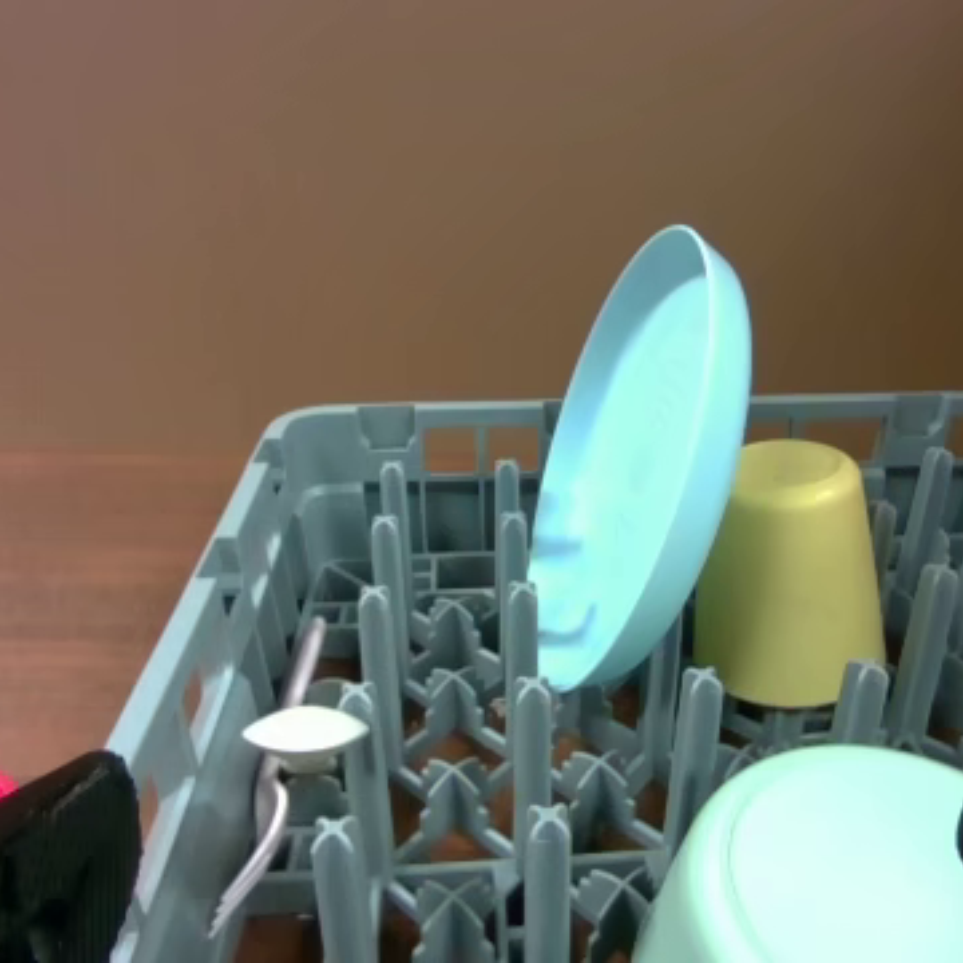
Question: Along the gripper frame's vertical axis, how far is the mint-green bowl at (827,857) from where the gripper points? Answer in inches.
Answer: 3.6 inches down

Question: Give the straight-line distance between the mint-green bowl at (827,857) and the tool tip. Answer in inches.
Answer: 5.3 inches

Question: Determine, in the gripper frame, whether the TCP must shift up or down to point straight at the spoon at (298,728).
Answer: down

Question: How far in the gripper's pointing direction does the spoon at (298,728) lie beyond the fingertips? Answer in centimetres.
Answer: 10.2 centimetres

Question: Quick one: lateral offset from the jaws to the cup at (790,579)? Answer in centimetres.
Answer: 8.4 centimetres to the right

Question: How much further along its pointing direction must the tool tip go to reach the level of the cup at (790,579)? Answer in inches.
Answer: 7.8 inches

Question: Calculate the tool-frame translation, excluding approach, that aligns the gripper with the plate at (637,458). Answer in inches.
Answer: 1.5 inches to the right / 3.3 inches down

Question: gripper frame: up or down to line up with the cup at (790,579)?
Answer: down

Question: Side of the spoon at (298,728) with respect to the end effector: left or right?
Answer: left

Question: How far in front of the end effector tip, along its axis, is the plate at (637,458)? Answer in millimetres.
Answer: 288 millimetres

